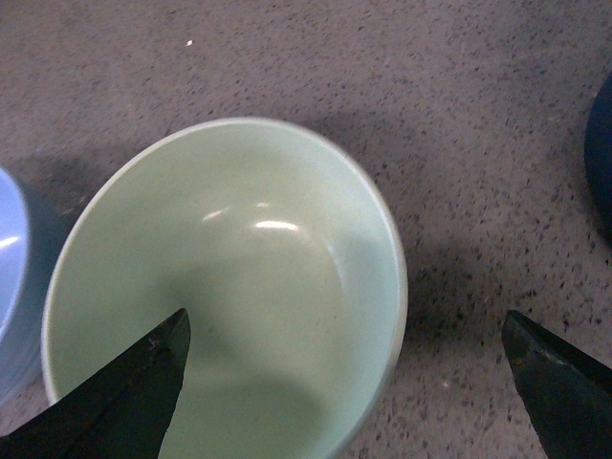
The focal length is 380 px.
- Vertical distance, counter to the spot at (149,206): 43 mm
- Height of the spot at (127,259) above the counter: 35 mm
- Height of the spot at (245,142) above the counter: 52 mm
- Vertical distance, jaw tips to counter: 61 mm
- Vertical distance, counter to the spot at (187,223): 21 mm
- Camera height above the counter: 162 mm
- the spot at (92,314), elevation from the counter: 41 mm
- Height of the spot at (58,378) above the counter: 50 mm
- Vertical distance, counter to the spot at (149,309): 17 mm
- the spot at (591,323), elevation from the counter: 0 mm
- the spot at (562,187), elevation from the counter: 0 mm
